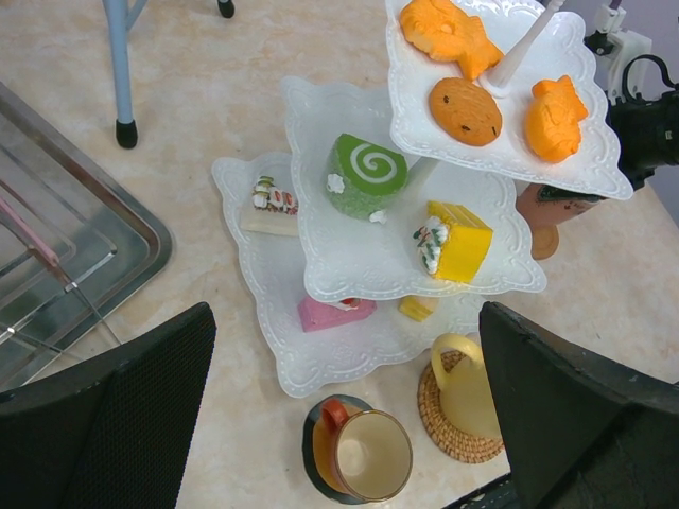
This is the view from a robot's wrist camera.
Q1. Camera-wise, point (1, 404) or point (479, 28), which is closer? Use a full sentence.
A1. Checking point (1, 404) against point (479, 28), the one with less depth is point (1, 404).

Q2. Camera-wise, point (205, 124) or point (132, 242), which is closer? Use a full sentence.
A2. Checking point (205, 124) against point (132, 242), the one with less depth is point (132, 242).

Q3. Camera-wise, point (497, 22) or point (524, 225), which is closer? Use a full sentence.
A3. Checking point (497, 22) against point (524, 225), the one with less depth is point (497, 22).

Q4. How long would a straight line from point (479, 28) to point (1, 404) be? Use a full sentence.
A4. In the real scene, point (479, 28) and point (1, 404) are separated by 27.3 cm, point to point.

